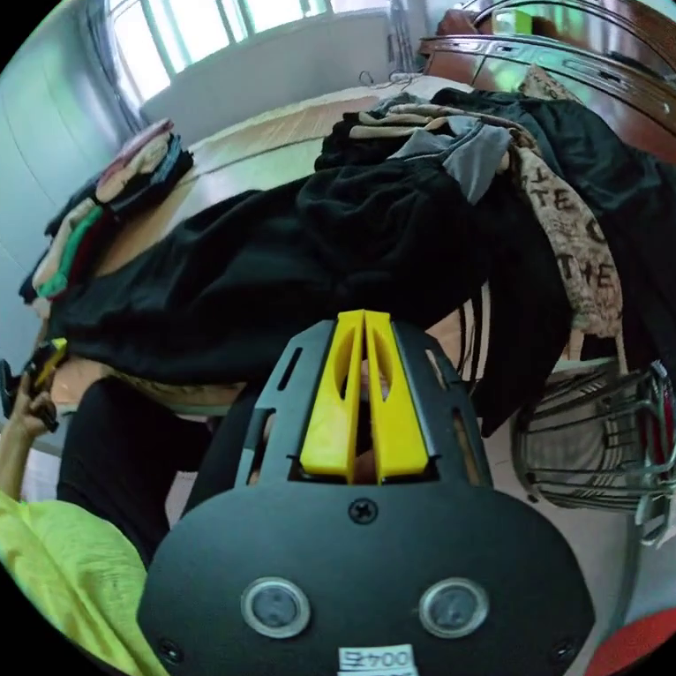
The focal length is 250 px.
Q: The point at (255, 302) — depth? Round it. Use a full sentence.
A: Relative to the camera, the point at (255, 302) sits at a depth of 25cm.
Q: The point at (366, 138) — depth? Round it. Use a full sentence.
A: Relative to the camera, the point at (366, 138) sits at a depth of 41cm.
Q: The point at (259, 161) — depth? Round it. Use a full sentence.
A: Relative to the camera, the point at (259, 161) sits at a depth of 60cm.
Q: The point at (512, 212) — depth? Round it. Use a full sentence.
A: Relative to the camera, the point at (512, 212) sits at a depth of 23cm.
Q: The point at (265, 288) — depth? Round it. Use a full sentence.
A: Relative to the camera, the point at (265, 288) sits at a depth of 25cm.
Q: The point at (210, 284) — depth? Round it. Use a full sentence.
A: Relative to the camera, the point at (210, 284) sits at a depth of 27cm.
